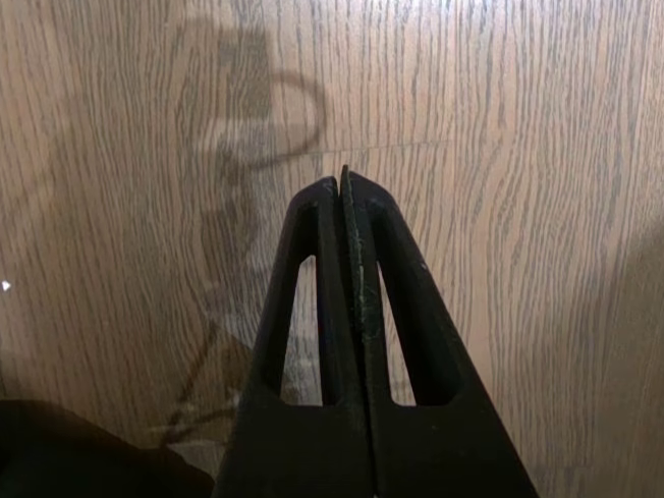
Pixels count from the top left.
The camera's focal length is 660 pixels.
* **the surface at (333, 17) vs the surface at (129, 427) nearer camera:** The surface at (333, 17)
* **viewer distance to the surface at (658, 246):** 0.521 meters
* **camera range to the surface at (289, 18):** 0.422 meters
* **the surface at (61, 369) camera depth:** 0.529 meters
* **the surface at (487, 296) distance from lens:** 0.527 meters
* **the surface at (605, 315) distance to camera:** 0.546 meters
* **3D dist the surface at (289, 18) to the surface at (658, 246):** 0.331 meters
* **line length the surface at (61, 369) to the surface at (333, 17):** 0.352 meters
